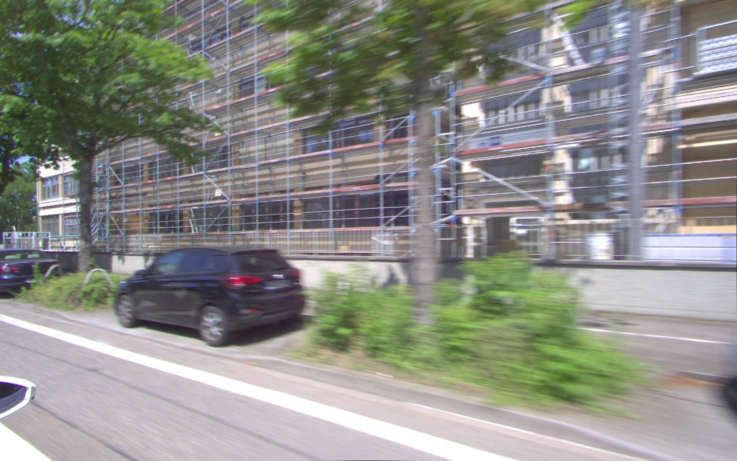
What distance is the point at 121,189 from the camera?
33.4 m

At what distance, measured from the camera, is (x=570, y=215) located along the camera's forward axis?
12.6m

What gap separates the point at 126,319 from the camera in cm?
695

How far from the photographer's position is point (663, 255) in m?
8.02

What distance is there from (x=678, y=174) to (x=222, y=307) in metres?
11.6

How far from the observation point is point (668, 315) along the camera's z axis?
21.5 feet

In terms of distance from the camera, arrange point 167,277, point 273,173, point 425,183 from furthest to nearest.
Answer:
1. point 273,173
2. point 167,277
3. point 425,183

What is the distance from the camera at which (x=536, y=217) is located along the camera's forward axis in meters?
13.1

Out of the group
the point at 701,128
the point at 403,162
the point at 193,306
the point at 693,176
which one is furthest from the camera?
the point at 403,162

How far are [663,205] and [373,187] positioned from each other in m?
11.5

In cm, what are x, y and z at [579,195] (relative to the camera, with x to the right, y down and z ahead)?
(695, -133, 1244)

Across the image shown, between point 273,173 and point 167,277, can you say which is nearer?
point 167,277

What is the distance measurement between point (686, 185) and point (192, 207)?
28.1 meters

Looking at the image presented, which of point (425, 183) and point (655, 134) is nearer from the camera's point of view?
point (425, 183)

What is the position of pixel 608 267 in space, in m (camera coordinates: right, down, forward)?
(4.45, 0.54, 6.99)

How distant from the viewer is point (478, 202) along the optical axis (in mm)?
14021

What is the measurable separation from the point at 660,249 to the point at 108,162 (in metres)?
38.2

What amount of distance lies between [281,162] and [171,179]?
439 inches

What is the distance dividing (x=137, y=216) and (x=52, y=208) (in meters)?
18.2

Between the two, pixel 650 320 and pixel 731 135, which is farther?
pixel 731 135

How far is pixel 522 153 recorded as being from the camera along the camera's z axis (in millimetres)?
12677

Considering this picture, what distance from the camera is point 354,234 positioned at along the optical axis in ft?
68.5

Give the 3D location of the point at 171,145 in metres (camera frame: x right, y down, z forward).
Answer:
(-5.64, -2.52, 10.73)
